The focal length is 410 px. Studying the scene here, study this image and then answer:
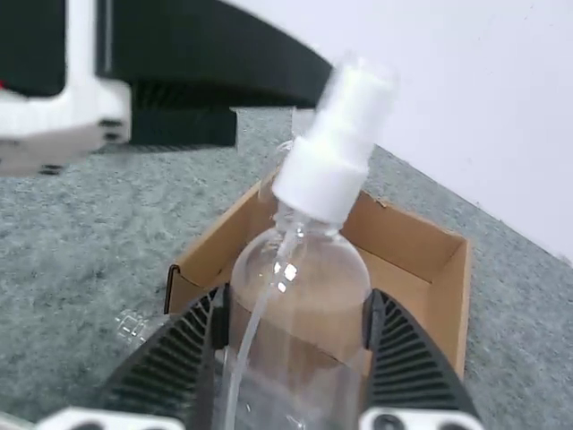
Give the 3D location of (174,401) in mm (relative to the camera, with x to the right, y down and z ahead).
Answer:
(-24, 41, 88)

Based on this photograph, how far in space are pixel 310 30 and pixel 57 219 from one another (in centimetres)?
40.0

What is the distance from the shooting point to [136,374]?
0.09 metres

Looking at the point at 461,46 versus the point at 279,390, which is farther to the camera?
the point at 461,46

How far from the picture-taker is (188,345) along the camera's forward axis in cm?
10.7

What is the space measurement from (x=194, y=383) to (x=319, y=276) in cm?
4.4

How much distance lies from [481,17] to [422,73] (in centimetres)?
7.8

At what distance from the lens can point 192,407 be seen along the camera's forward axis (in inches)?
3.47

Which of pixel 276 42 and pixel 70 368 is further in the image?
pixel 70 368

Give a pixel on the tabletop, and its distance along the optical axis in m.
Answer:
[72,233], 0.297 m

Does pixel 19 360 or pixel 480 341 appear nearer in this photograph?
pixel 19 360

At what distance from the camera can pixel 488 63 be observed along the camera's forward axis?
1.370 ft

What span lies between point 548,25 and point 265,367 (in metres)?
0.42

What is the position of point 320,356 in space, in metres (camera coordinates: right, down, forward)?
(0.011, 0.042, 0.118)

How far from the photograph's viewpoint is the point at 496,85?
1.378 feet

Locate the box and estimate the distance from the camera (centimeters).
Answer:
[430, 242], 34.3 centimeters

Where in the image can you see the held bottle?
(300, 269)

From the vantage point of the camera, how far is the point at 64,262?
0.912ft

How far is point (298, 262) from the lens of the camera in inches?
4.52

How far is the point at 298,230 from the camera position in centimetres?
11.2
